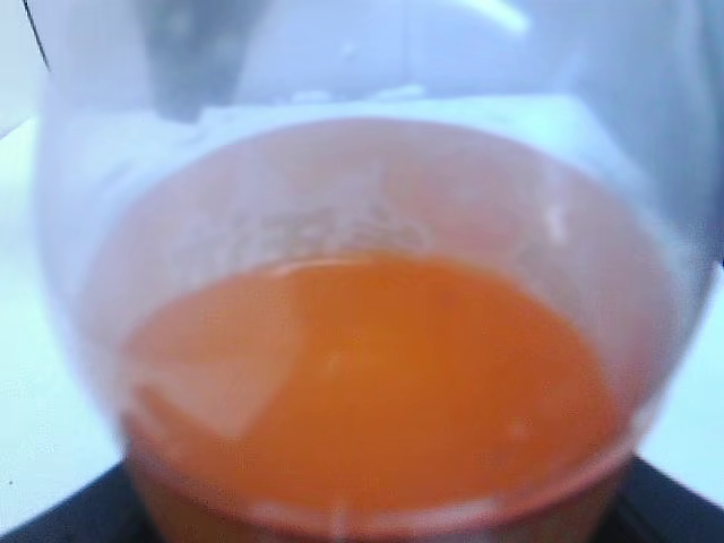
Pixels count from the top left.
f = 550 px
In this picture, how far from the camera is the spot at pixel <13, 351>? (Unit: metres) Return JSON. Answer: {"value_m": 0.309}
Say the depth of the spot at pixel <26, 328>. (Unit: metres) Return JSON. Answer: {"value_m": 0.325}
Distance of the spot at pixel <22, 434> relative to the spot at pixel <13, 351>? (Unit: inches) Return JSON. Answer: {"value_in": 2.7}
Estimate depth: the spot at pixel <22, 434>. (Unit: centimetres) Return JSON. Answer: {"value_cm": 26.0}
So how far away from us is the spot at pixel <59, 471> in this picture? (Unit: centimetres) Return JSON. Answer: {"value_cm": 24.2}
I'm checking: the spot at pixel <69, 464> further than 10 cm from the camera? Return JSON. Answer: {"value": true}
